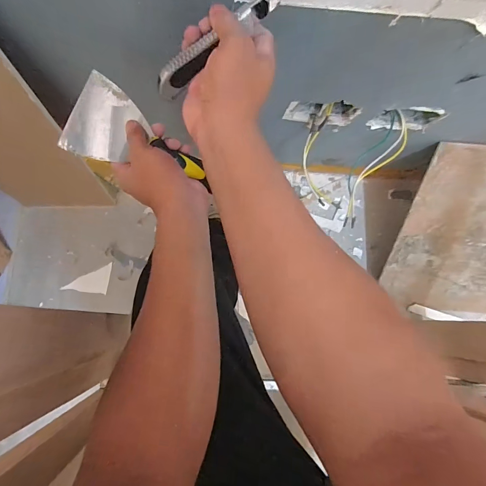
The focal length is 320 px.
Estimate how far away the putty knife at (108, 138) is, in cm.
37.5
